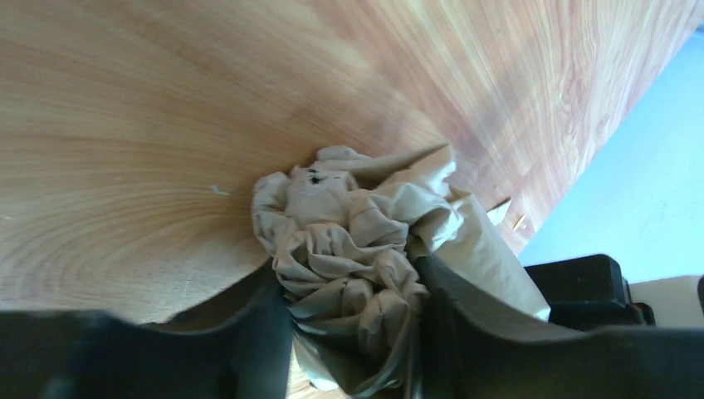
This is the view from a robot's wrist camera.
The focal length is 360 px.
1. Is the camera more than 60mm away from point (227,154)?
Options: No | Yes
Yes
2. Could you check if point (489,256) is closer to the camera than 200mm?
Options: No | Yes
Yes
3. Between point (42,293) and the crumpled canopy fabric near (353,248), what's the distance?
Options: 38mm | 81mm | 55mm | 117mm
81mm
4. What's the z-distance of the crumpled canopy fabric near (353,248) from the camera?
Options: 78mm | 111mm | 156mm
111mm
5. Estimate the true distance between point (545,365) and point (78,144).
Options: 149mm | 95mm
95mm
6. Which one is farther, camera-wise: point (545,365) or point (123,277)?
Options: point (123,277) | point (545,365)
point (123,277)
